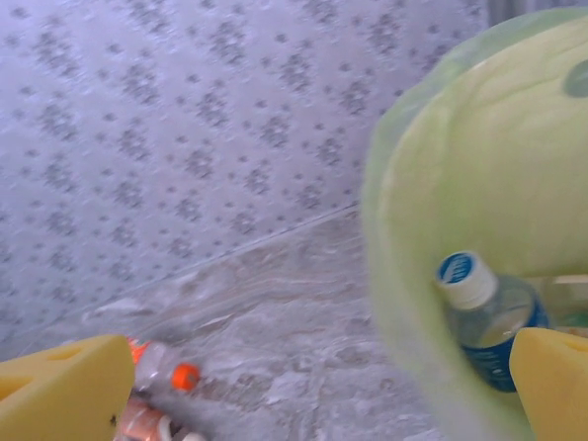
On which side should I place a label so it sits over the lime-green bag at column 501, row 158, right or left?
1) left
2) right
2
If the small white cap at column 468, row 283 were slid sideways to the farther side edge of the photo, which edge would it reach, right or left?
1) left
2) right
1
